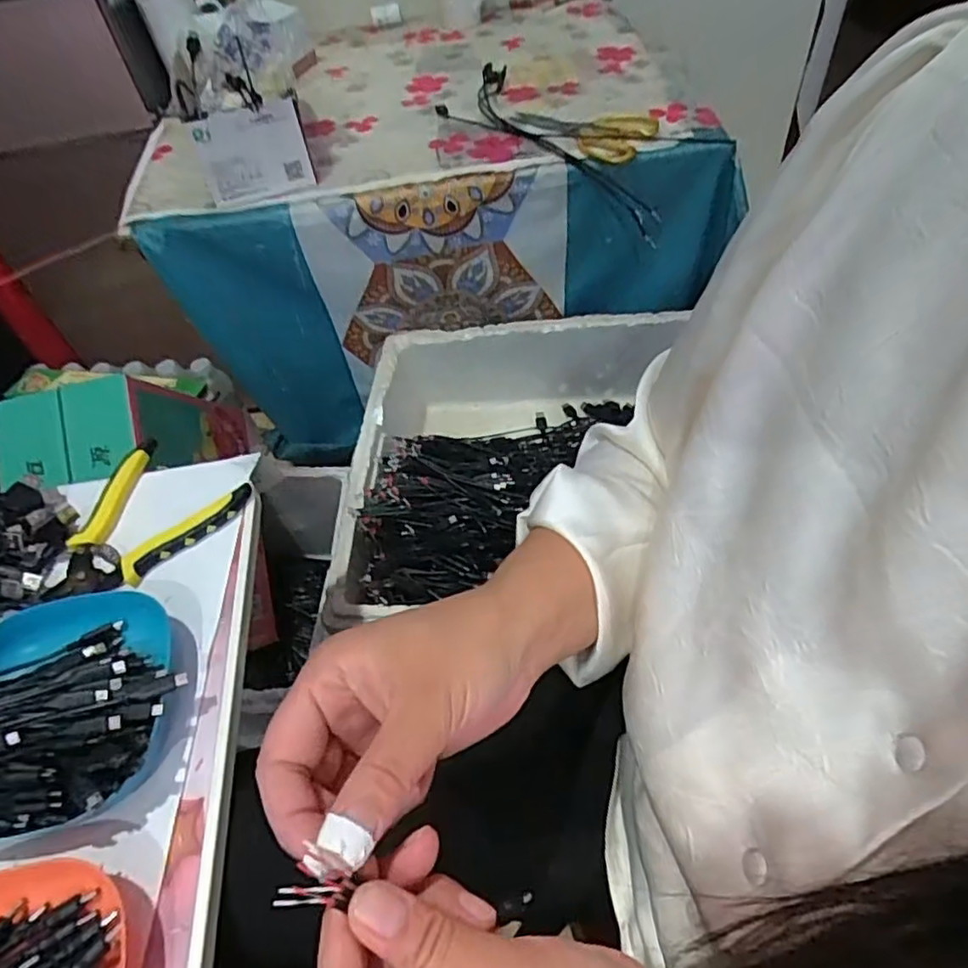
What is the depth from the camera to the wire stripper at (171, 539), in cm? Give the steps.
Edge pixels: (41, 599), (250, 483)
Real size across the line of sight ≈ 17.7 cm
Apparent size = √((250 − 41)² + (599 − 483)²) = 239 px
Focal length ≈ 640 px
Depth = focal length × real size ÷ apparent size = 640 × 17.7 ÷ 239 = 47.4 cm
